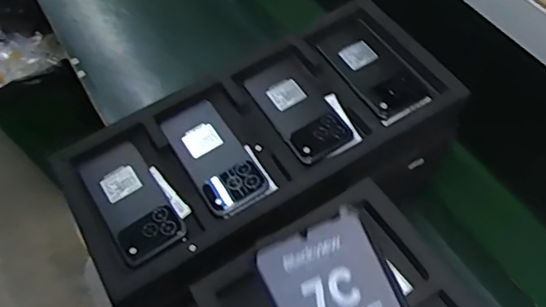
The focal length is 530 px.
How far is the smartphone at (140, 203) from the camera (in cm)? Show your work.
Edges: (110, 148), (166, 248)
Real size parallel to the image plane ≈ 13.5 cm
Size in pixels = sqrt((166 - 110)^2 + (248 - 148)^2) = 115 px
Distance from the camera = focal length * real size / size in pixels = 530 * 13.5 / 115 = 62.2 cm
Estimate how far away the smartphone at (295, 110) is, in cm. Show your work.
Edges: (277, 62), (342, 152)
Real size parallel to the image plane ≈ 14.2 cm
Size in pixels = sqrt((342 - 277)^2 + (152 - 62)^2) = 111 px
Distance from the camera = focal length * real size / size in pixels = 530 * 14.2 / 111 = 67.8 cm
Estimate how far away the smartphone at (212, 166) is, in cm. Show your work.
Edges: (187, 109), (248, 206)
Real size parallel to the image plane ≈ 14.2 cm
Size in pixels = sqrt((248 - 187)^2 + (206 - 109)^2) = 115 px
Distance from the camera = focal length * real size / size in pixels = 530 * 14.2 / 115 = 65.4 cm
